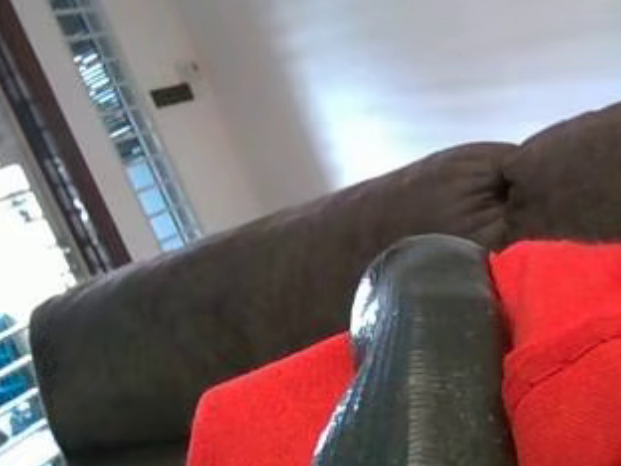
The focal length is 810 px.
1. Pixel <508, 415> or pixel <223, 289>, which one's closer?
pixel <508, 415>
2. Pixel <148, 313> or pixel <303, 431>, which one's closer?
pixel <303, 431>
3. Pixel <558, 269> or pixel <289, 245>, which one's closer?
pixel <558, 269>
